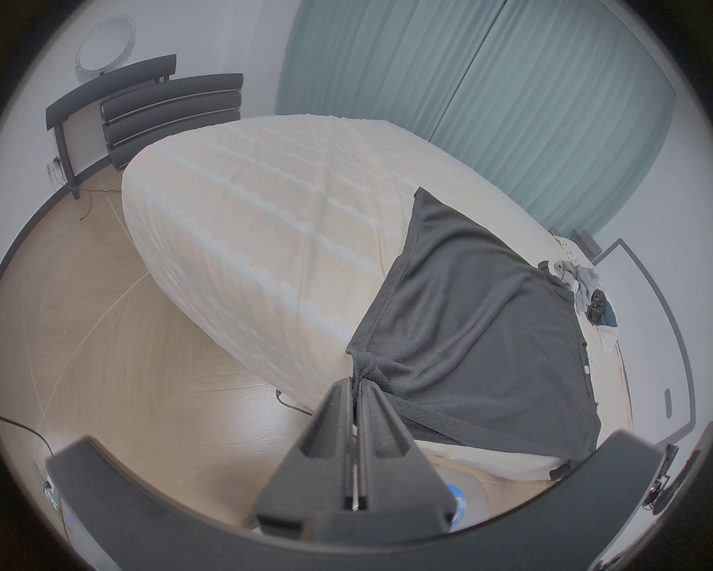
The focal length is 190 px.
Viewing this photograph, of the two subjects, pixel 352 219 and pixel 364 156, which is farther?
pixel 364 156

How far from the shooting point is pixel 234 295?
0.572ft

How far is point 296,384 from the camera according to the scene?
24.5 centimetres

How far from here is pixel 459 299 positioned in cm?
21.5

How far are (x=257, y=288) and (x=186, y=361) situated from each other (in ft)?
1.605

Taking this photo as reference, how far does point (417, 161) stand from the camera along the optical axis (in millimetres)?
541

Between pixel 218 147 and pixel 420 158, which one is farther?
pixel 420 158

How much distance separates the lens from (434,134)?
1196 millimetres

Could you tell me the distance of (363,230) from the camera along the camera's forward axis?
0.237m

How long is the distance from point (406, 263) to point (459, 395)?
145mm

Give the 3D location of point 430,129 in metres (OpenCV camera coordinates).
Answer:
(0.584, -1.208, 1.181)

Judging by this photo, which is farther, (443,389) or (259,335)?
(259,335)

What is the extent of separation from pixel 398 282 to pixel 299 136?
0.428m

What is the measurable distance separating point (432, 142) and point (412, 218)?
150.3 cm

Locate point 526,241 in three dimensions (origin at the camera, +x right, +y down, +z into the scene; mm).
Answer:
(582, -149, 515)

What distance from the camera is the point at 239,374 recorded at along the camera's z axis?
1.452 feet

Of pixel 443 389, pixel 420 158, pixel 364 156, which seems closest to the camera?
pixel 443 389

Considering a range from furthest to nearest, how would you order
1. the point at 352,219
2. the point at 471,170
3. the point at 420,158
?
the point at 471,170
the point at 420,158
the point at 352,219

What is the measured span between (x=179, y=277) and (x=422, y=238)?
1.176 feet

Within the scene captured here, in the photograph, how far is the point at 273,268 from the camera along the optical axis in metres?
0.173

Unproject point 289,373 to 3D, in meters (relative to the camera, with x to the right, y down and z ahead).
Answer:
(-0.085, 0.114, 0.228)

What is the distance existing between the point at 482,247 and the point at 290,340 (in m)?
0.336

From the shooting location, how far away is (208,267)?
0.172 metres
